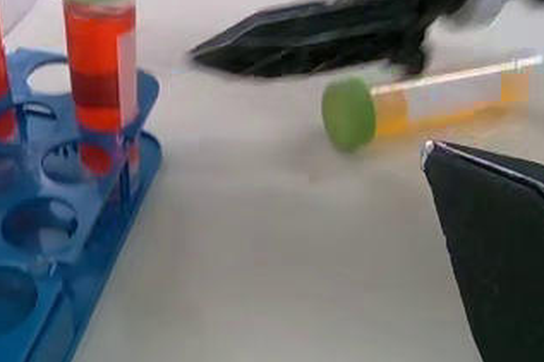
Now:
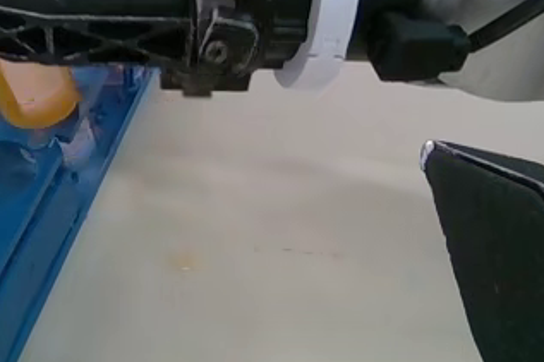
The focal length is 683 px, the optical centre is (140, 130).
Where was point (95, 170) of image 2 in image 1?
[93, 290]
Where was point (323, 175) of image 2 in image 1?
[317, 299]
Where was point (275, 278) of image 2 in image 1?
out of view
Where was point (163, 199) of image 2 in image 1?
[160, 320]
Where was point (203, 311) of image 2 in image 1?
out of view
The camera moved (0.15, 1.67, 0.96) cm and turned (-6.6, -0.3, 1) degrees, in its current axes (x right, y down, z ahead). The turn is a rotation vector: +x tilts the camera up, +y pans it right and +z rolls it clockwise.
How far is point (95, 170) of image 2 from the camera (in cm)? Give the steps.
Match in image 1: (93, 290)
Lens distortion: small
Corrected for the turn = (93, 290) rotated by (6.6, 0.3, -1) degrees = (100, 210)
Shift in y = 210 - 170 = 40 px
Pixels from centre = 210 - 130 = 80 px
Depth = (focal length * move down - pixels from centre * move ahead) / shift = (683 * 1.67 - 80 * 0.96) / 40 = (1140.61 - 76.8) / 40 = 1063.81 / 40 = 26.6 cm
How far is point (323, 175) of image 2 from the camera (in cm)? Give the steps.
Match in image 1: (317, 299)
Lens distortion: small
Corrected for the turn = (317, 299) rotated by (6.6, 0.3, -1) degrees = (319, 215)
Shift in y = 215 - 175 = 40 px
Pixels from centre = 215 - 130 = 85 px
Depth = (focal length * move down - pixels from centre * move ahead) / shift = (683 * 1.67 - 85 * 0.96) / 40 = (1140.61 - 81.6) / 40 = 1059.01 / 40 = 26.5 cm
